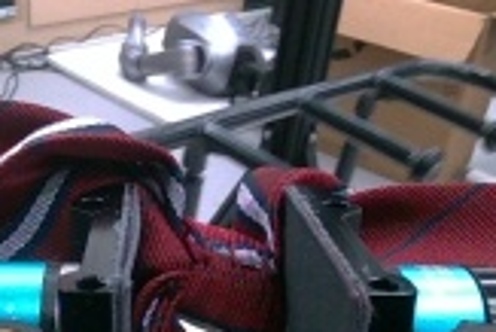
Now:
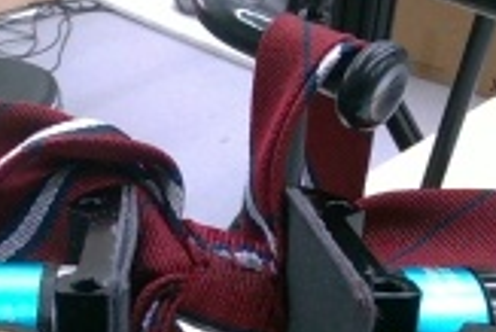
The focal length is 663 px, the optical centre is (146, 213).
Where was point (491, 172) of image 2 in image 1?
hidden
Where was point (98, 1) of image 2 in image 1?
[47, 61]
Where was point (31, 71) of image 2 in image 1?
out of view
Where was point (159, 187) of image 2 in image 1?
on the gripper
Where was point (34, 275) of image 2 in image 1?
on the gripper
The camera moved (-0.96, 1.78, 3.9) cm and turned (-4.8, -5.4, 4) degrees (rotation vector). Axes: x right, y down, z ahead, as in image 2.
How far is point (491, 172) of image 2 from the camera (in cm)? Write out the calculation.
Same point in image 1: hidden, so can't triangulate
Estimated depth ≈ 43.5 cm
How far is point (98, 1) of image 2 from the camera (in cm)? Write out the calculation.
Same point in image 1: (47, 61)
Lens distortion: small
Corrected for the turn = (47, 61) rotated by (4.8, 5.4, -4) degrees = (96, 8)
Disparity in y = 8 - 1 = 7 px, too small to triangulate
Estimated depth ≈ 257.9 cm
